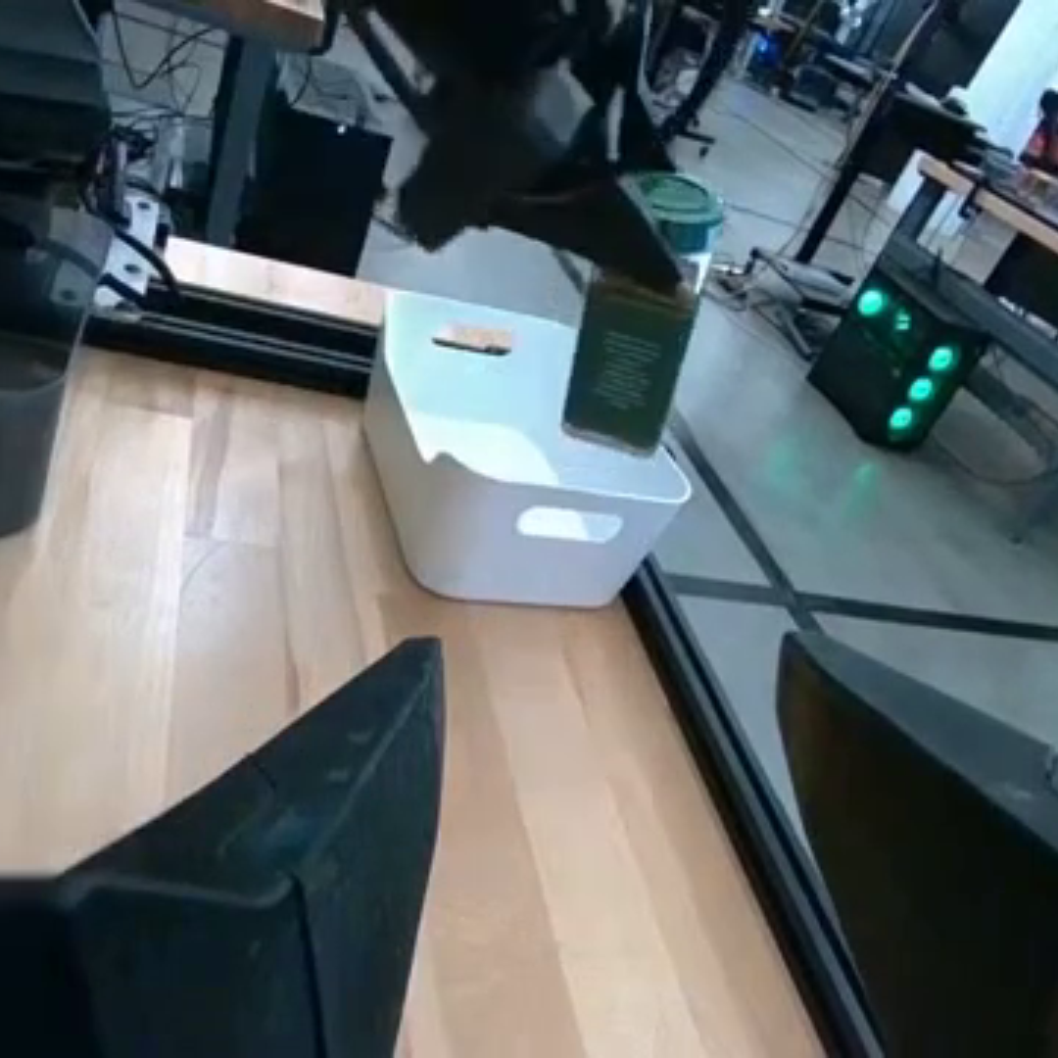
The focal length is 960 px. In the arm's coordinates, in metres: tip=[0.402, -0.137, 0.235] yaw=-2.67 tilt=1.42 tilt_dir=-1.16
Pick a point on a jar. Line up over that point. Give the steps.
Jar: at (633, 324)
Going straight down, the gripper lands: below the picture
Offset right in the picture ≈ 0.050 m
Offset up in the picture ≈ 0.273 m
Picture right, in the arm's axes = (cos(yaw), sin(yaw)) = (cos(-2.67), sin(-2.67)) = (-0.891, -0.454)
Picture up, in the arm's axes = (-sin(yaw), cos(yaw)) = (0.454, -0.891)
Move = offset right * picture right + offset up * picture up = 0.050 * (-0.891, -0.454) + 0.273 * (0.454, -0.891) = (0.079, -0.266) m
New position = tip + move = (0.402, -0.137) + (0.079, -0.266) = (0.481, -0.403) m
Length of the move = sqrt(0.079^2 + (-0.266)^2) = 0.277 m
Lined up before moving (within 0.02 m)? 0.277 >= 0.02, so no
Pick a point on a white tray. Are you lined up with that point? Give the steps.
White tray: at (512, 483)
Going straight down, the gripper lands: below the picture
Offset right in the picture ≈ 0.037 m
Offset up in the picture ≈ 0.315 m
Picture right, in the arm's axes = (cos(yaw), sin(yaw)) = (cos(-2.67), sin(-2.67)) = (-0.891, -0.454)
Picture up, in the arm's axes = (-sin(yaw), cos(yaw)) = (0.454, -0.891)
Move = offset right * picture right + offset up * picture up = 0.037 * (-0.891, -0.454) + 0.315 * (0.454, -0.891) = (0.110, -0.297) m
New position = tip + move = (0.402, -0.137) + (0.110, -0.297) = (0.512, -0.434) m
Length of the move = sqrt(0.110^2 + (-0.297)^2) = 0.317 m
Lined up (within 0.02 m)? 0.317 >= 0.02, so no
